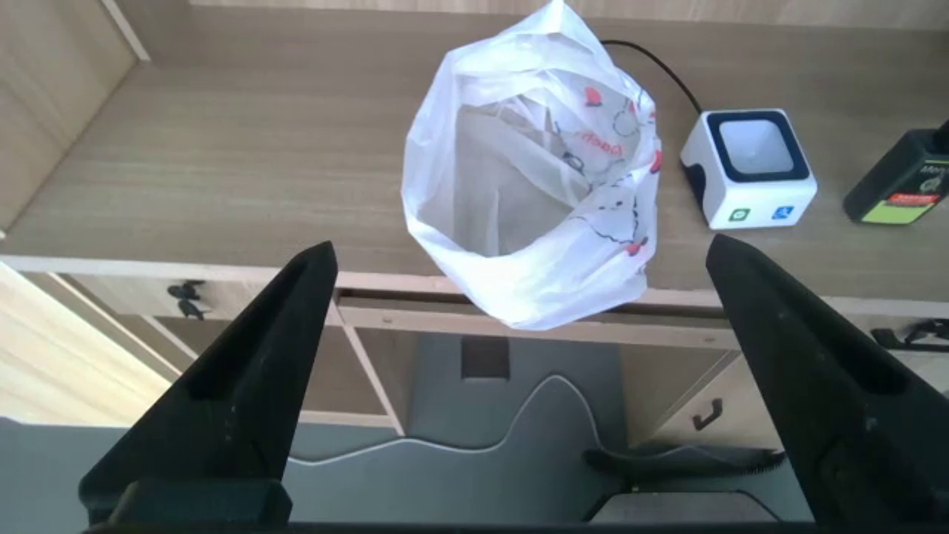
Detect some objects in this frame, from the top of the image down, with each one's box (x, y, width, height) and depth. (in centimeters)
white plastic bag: [402, 0, 259, 329], 53.8 cm
black green bottle: [844, 120, 105, 105], 45.7 cm

